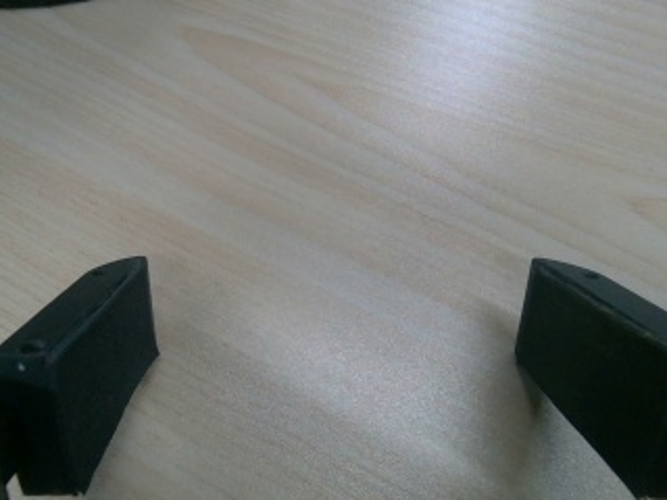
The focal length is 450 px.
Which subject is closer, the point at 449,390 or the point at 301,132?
the point at 449,390

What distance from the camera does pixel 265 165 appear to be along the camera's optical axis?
0.410 feet

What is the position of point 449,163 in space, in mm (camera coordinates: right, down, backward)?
(32, -24, -130)

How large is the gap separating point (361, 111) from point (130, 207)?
2.84 inches

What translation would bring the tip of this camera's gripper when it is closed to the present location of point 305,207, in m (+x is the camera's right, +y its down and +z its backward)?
(-0.006, -0.018, -0.007)

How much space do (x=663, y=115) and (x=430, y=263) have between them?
0.302 ft

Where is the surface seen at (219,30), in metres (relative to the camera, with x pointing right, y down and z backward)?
(-0.039, -0.075, -0.151)

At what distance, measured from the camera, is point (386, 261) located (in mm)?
114

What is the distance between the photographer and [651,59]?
0.514 ft

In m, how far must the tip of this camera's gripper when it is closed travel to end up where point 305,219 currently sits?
0.02

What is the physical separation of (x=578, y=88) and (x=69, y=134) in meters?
0.16

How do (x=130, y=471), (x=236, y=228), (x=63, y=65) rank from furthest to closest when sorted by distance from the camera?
(x=63, y=65), (x=236, y=228), (x=130, y=471)

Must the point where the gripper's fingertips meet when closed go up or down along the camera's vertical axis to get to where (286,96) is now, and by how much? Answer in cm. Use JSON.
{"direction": "up", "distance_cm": 5.4}

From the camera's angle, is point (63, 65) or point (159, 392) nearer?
point (159, 392)

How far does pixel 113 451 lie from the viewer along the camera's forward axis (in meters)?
0.09

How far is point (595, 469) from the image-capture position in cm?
9.5

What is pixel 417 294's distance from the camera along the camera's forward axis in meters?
0.11

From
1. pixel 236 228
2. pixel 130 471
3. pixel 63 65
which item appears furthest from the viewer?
pixel 63 65

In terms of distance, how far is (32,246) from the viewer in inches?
4.25

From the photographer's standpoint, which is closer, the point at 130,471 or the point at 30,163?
the point at 130,471

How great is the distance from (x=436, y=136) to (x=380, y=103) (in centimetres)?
2.0

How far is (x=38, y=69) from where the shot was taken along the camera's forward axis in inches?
5.40

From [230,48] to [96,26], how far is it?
0.159 ft

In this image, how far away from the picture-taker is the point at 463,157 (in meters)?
0.13

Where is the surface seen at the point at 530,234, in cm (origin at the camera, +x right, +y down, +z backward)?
(5.0, -0.4, -12.1)

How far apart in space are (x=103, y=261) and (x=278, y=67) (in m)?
0.08

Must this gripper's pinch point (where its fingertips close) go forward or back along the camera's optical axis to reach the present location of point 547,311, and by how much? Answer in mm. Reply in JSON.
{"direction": "back", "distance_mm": 30}
